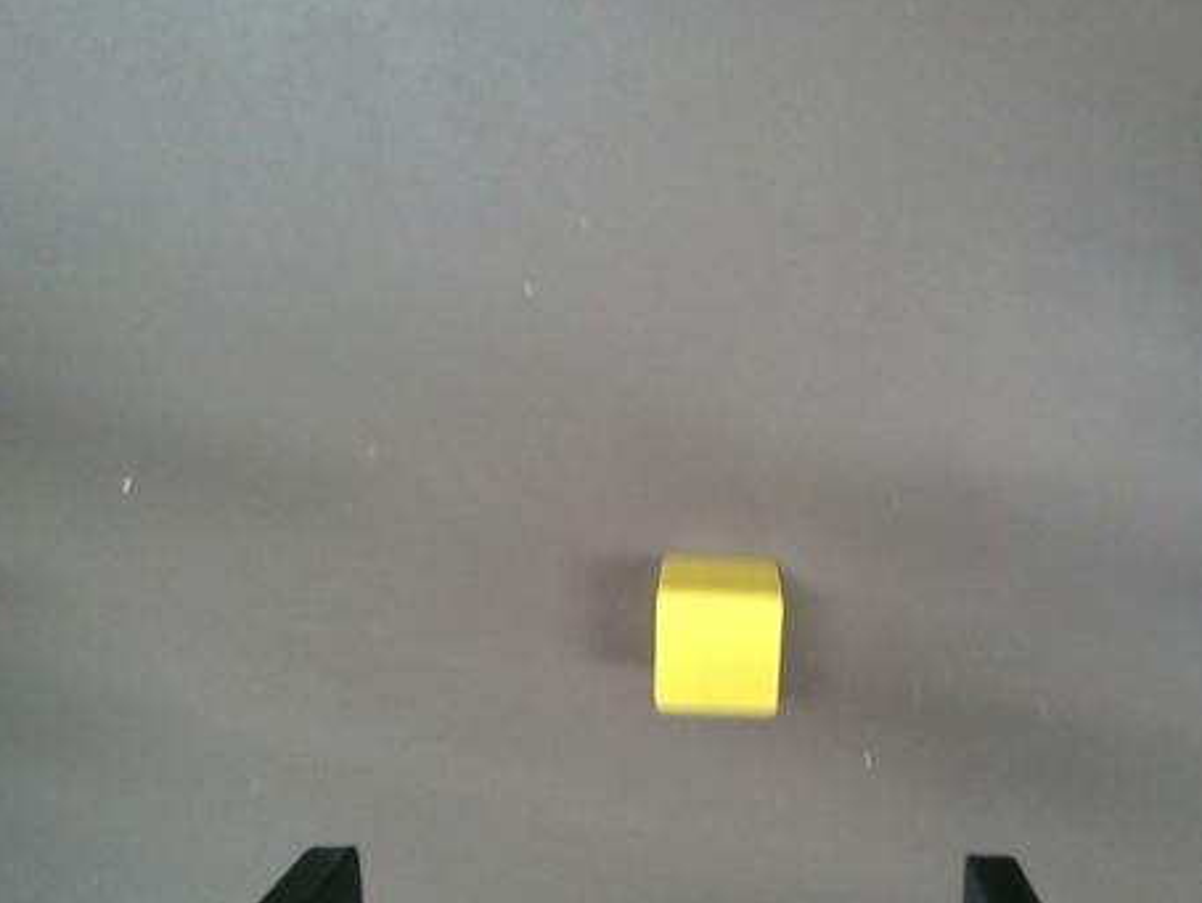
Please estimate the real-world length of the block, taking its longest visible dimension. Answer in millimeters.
67

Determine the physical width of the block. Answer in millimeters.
48

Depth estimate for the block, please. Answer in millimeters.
400

